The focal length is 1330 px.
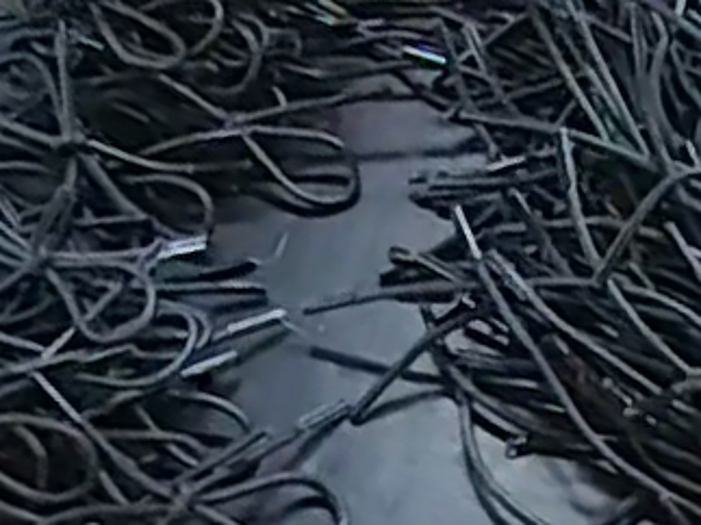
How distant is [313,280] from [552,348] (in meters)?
0.07

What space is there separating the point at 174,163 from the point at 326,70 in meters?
0.05

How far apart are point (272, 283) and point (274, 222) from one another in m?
0.02

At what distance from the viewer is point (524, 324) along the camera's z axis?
306 mm

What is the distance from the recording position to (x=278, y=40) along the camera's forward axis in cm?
37.8

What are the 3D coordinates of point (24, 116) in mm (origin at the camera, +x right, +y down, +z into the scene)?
(-90, -41, 389)

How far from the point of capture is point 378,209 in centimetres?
36.3

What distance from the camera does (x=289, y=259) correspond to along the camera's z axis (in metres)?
0.36

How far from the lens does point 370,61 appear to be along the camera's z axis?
1.274ft

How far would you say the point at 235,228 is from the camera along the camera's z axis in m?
0.36

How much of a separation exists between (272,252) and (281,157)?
31 millimetres

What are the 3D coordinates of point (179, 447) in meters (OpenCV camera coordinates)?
(-0.039, 0.043, 0.319)

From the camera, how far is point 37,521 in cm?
30.3

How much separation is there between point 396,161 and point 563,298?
7.9 centimetres

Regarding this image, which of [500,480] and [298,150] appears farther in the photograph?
[298,150]

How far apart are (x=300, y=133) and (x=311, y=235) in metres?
0.03

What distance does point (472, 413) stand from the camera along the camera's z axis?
32.1 cm

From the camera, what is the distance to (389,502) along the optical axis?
313mm

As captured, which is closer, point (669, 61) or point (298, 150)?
point (669, 61)

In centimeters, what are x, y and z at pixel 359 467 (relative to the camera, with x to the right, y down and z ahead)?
(0.2, 4.8, 31.9)
